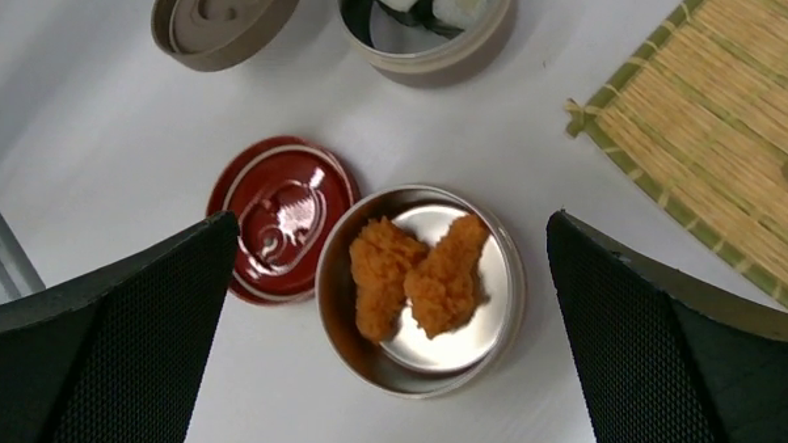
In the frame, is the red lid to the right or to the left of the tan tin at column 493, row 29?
Left.
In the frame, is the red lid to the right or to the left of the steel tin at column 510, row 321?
Left.
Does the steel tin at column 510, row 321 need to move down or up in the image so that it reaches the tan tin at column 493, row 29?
Up.
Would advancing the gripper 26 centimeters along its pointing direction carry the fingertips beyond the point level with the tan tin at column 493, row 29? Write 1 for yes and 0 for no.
1
